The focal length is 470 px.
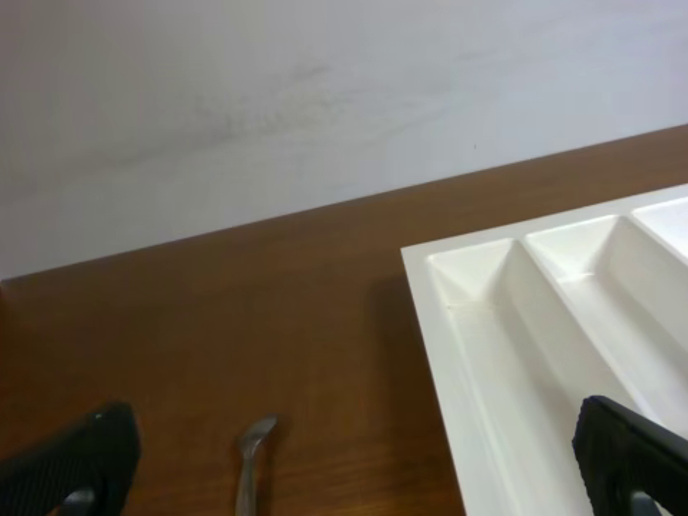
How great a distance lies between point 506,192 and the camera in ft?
1.739

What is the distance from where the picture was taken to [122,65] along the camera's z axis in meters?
0.542

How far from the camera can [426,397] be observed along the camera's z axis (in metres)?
0.310

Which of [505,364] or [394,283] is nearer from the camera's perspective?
[505,364]

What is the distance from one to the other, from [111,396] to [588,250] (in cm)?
41.0

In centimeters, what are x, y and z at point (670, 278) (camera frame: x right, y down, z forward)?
(21.6, 1.4, 29.9)

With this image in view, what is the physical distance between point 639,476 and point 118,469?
0.304 feet

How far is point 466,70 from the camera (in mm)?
547

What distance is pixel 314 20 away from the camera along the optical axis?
0.523 m

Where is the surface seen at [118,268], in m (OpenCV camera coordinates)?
(-0.296, 0.014, 0.620)

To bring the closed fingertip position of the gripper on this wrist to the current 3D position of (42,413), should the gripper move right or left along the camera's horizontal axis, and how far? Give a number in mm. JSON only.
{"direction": "left", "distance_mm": 258}

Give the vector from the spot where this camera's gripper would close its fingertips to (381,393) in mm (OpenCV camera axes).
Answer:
(24, 60, 228)

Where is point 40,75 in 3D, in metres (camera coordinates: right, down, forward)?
(-0.350, -0.211, 0.546)

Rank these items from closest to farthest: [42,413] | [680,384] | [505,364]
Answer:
[680,384] → [505,364] → [42,413]

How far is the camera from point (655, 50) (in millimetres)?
531

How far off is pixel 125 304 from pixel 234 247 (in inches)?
5.49

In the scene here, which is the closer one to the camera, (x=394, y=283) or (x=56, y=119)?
(x=394, y=283)

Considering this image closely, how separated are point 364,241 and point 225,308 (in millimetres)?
163

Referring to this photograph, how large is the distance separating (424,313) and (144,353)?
0.276 m

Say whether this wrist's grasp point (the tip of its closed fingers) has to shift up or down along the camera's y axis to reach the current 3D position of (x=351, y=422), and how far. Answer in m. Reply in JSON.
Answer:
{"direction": "down", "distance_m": 0.075}

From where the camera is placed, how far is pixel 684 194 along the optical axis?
1.149 ft

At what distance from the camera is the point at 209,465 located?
12.15 inches

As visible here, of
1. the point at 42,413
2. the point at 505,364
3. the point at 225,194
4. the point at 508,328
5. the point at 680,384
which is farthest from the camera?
the point at 225,194

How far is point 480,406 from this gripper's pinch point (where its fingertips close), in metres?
0.227

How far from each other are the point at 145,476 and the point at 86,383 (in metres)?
0.146

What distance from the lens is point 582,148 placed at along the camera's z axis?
1.911ft

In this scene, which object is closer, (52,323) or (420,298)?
(420,298)
